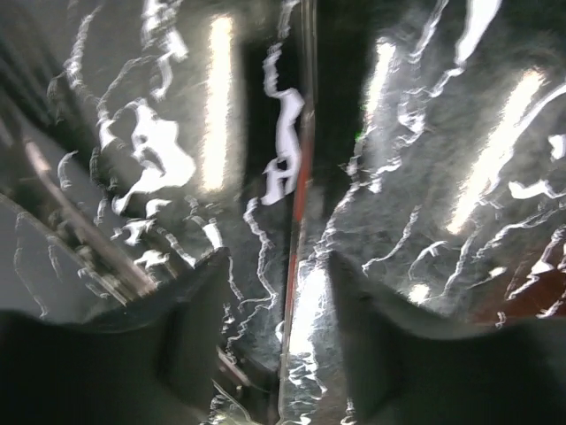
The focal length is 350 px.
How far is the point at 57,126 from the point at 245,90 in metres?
0.08

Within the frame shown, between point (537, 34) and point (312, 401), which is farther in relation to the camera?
point (312, 401)

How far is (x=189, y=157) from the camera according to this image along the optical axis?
15.0 cm

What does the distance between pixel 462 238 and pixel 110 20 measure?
0.17 meters

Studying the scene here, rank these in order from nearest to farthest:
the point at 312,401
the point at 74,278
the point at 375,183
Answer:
the point at 375,183, the point at 74,278, the point at 312,401

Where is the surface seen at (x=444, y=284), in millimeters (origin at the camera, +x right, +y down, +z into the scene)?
(85, 37, 182)

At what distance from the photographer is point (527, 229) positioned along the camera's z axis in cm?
16.0

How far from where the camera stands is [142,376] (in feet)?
0.19

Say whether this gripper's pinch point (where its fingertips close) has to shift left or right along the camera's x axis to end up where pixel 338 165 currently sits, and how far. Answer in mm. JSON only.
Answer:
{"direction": "right", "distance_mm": 25}

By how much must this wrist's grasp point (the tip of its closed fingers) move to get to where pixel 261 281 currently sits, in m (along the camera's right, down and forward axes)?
(-0.011, 0.016, 0.039)

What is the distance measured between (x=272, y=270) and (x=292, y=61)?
0.10 metres

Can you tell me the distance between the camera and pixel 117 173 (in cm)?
15.6

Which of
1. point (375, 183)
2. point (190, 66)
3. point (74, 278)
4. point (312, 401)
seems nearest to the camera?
point (190, 66)

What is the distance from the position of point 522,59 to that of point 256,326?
7.17 inches

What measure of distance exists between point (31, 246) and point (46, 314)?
57 millimetres

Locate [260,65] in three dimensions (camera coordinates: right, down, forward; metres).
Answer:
(-0.009, -0.056, 0.128)

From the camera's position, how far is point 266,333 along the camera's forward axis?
213mm

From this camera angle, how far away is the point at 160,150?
149 millimetres

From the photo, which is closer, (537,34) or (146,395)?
(146,395)

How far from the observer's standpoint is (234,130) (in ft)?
0.47

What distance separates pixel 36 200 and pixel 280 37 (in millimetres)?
140

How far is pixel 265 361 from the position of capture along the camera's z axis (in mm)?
229

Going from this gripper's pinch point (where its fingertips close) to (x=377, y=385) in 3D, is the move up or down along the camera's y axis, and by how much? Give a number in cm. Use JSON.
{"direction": "down", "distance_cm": 1.8}

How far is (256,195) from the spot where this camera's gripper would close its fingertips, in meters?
0.03

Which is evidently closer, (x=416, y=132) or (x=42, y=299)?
(x=416, y=132)

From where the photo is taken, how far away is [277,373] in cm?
23.6

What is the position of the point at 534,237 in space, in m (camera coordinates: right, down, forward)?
(0.119, 0.010, 0.163)
